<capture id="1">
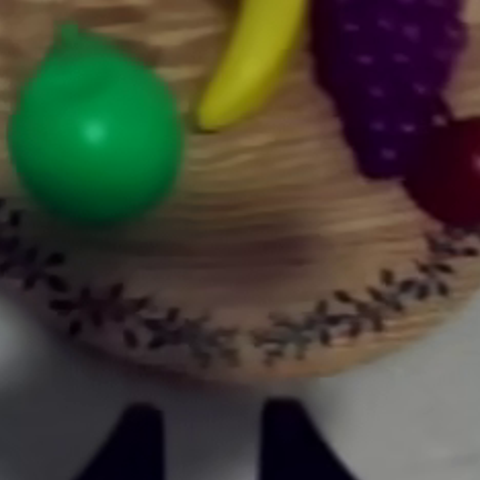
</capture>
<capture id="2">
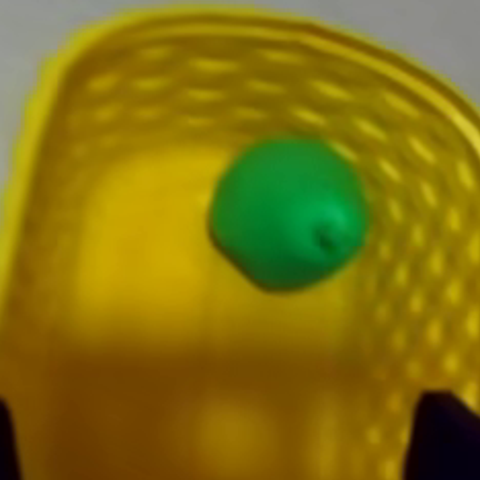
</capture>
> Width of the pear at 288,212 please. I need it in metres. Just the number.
0.06
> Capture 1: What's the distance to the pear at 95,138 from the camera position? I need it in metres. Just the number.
0.26
